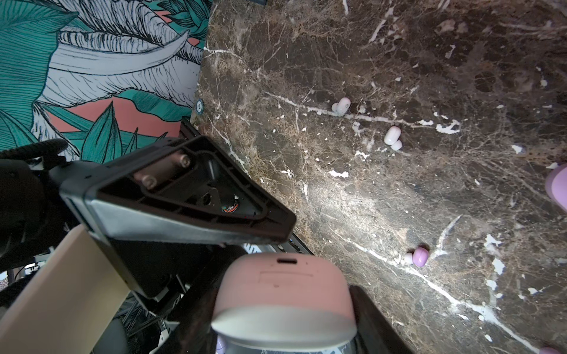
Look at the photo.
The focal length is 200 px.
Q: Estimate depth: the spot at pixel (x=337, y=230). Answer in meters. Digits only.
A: 0.319
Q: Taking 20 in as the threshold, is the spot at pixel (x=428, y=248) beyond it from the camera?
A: no
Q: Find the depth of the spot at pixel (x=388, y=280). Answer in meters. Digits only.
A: 0.276
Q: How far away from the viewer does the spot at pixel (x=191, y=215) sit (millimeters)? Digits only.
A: 87
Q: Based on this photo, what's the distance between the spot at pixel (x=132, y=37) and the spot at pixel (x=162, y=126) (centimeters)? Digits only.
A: 21.3
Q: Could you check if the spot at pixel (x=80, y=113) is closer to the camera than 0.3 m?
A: no
